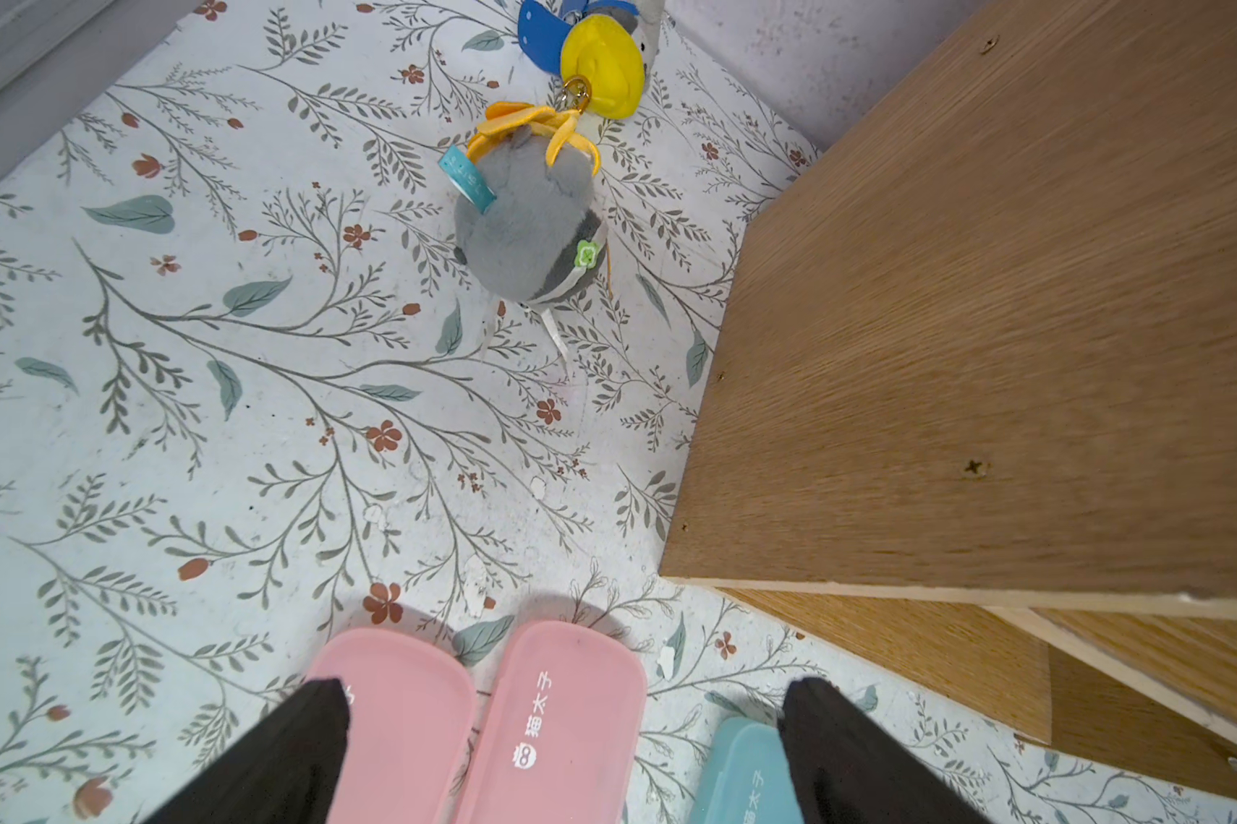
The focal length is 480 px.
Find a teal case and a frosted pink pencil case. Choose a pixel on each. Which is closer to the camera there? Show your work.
Teal case: at (749, 820), depth ≈ 25.0 cm
Frosted pink pencil case: at (560, 733), depth ≈ 22.3 cm
Compare the depths: 22.3 < 25.0
Closer: frosted pink pencil case
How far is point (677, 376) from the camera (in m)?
0.314
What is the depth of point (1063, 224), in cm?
14.6
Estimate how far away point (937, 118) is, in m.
0.217
